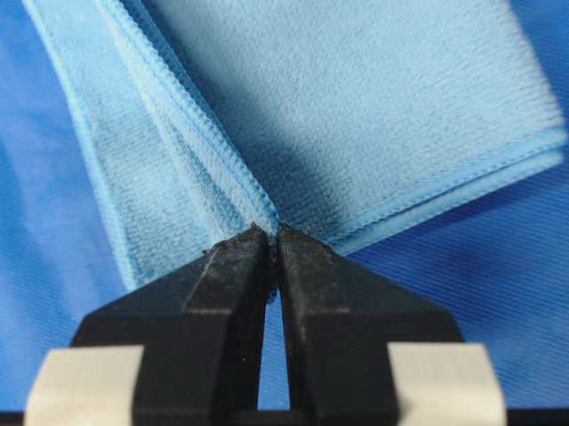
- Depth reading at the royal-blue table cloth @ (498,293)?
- About 0.170 meters.
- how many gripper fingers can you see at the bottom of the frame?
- There are two gripper fingers in view.
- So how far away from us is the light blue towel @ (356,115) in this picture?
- About 0.176 meters.
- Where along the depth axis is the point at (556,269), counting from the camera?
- About 0.165 meters.
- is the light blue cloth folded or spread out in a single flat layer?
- It's folded over, with layers overlapping.
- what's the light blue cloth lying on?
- It's lying on a darker blue cloth surface.
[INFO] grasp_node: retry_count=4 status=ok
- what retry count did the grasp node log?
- 4 retries
